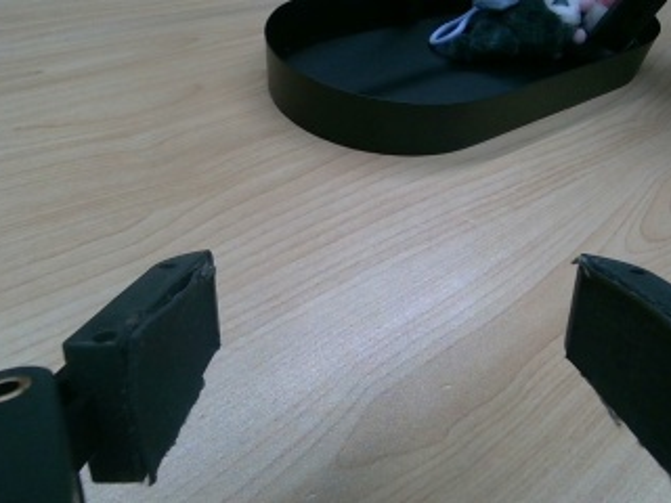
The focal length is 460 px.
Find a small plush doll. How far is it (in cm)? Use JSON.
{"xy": [510, 28], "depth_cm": 30.9}
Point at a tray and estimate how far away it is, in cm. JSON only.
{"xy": [418, 118], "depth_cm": 22.5}
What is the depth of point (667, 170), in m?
0.250
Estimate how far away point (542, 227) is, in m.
0.211
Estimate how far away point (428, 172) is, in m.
0.233
